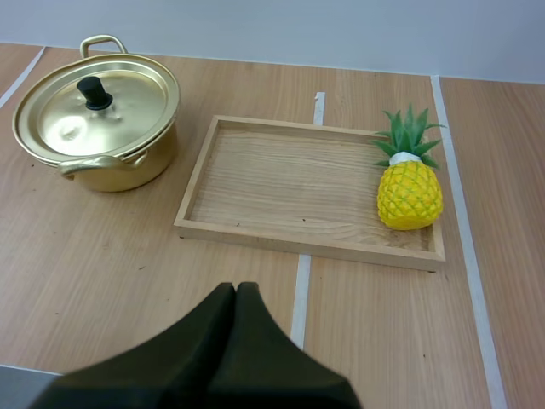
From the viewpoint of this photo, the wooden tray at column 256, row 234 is 12.7 inches away.
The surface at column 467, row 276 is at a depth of 12.5 inches.
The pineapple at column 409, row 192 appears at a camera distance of 11.7 inches.
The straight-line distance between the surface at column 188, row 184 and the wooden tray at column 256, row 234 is 3.7 inches.
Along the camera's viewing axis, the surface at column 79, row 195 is 14.8 inches out.
